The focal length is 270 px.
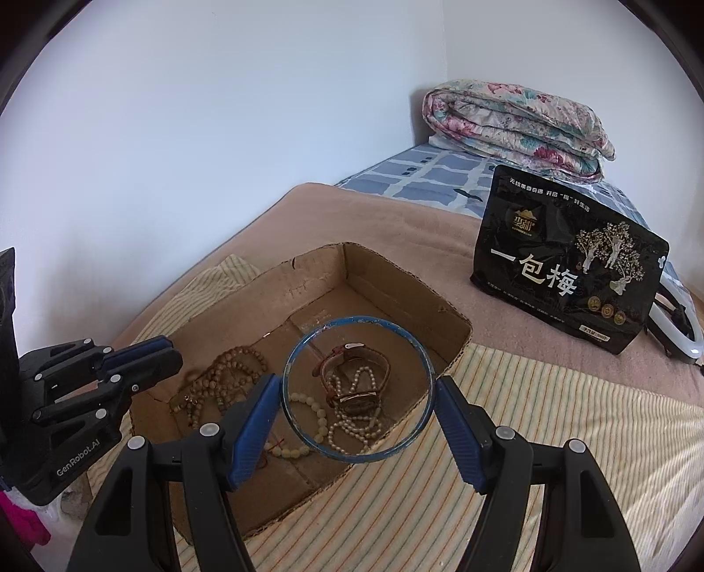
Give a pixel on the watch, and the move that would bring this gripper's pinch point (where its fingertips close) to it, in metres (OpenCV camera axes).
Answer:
(352, 378), offset (-0.003, 0.026, 0.101)

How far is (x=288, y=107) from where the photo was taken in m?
0.421

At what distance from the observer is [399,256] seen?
0.365 meters

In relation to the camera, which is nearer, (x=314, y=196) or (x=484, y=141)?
(x=314, y=196)

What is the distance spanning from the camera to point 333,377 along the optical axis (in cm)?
22.9

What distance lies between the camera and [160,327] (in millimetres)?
290

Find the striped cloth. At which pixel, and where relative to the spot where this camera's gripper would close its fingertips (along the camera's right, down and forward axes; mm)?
(549,422), offset (175, 68, 50)

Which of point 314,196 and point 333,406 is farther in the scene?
point 314,196

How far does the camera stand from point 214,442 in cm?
6.4

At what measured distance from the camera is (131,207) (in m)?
0.268

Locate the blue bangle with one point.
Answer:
(307, 435)

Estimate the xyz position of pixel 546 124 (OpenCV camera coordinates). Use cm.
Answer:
(66.0, -62.3, 59.1)

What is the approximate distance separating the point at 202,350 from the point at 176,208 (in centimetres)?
25.8

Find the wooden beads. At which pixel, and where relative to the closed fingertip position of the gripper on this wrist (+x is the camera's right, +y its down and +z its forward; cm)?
[229,374], offset (-12.0, 2.9, 10.5)

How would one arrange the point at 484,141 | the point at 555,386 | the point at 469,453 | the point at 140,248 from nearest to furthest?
the point at 469,453
the point at 555,386
the point at 140,248
the point at 484,141

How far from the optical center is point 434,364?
236 millimetres

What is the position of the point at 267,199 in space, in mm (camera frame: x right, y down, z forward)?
(-171, -211, 489)

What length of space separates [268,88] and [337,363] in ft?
1.608

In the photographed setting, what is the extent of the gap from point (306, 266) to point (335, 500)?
21.6cm

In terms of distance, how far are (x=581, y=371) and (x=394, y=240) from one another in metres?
0.312

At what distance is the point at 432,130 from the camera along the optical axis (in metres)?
1.034
